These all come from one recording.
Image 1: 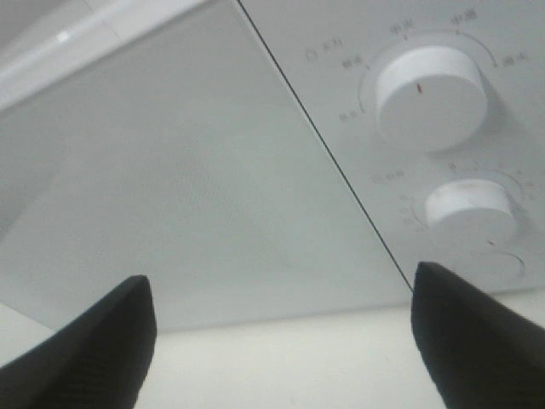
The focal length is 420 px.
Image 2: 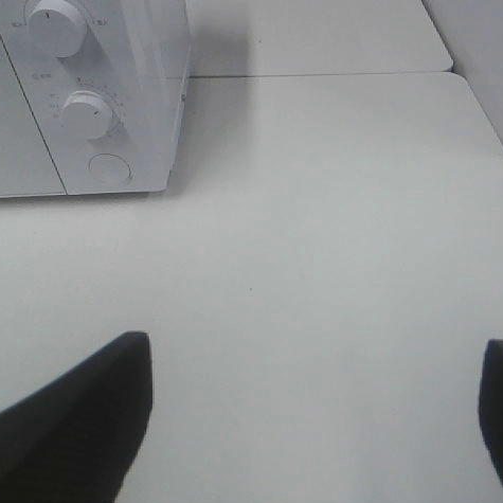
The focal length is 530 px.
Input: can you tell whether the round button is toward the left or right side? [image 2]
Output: left
